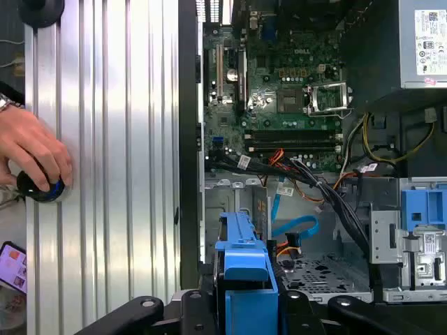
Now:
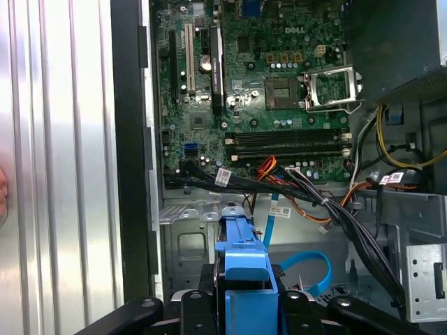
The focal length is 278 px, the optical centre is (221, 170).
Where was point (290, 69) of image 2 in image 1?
[297, 82]
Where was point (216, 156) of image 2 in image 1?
[237, 148]
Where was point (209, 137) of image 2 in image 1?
[231, 133]
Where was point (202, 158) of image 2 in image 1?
[226, 148]
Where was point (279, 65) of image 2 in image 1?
[288, 79]
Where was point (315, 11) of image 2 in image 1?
[319, 37]
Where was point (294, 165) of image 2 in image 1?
[297, 157]
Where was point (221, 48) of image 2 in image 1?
[246, 66]
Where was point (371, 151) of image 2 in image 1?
[359, 149]
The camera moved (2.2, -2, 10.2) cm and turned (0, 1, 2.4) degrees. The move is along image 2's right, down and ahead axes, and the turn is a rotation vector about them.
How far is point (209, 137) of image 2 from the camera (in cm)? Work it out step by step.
In image 1: (231, 133)
Lens distortion: small
Without the rotation = (231, 133) rotated by (0, -1, -2.4) degrees = (225, 133)
Shift in x = 225 - 209 = 16 px
Pixels from centre = 225 - 221 = 4 px
Depth = (focal length · move right - pixels from centre · move ahead) / shift = (278 · 2.2 - 4 · 10.2) / 16 = (611.6 - 40.8) / 16 = 570.8 / 16 = 35.7 cm
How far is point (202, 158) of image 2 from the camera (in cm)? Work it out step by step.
In image 1: (226, 148)
Lens distortion: small
Without the rotation = (226, 148) rotated by (0, -1, -2.4) degrees = (220, 148)
Shift in x = 220 - 202 = 18 px
Pixels from centre = 220 - 221 = -1 px
Depth = (focal length · move right - pixels from centre · move ahead) / shift = (278 · 2.2 - (-1) · 10.2) / 18 = (611.6 - (-10.2)) / 18 = 621.8 / 18 = 34.5 cm
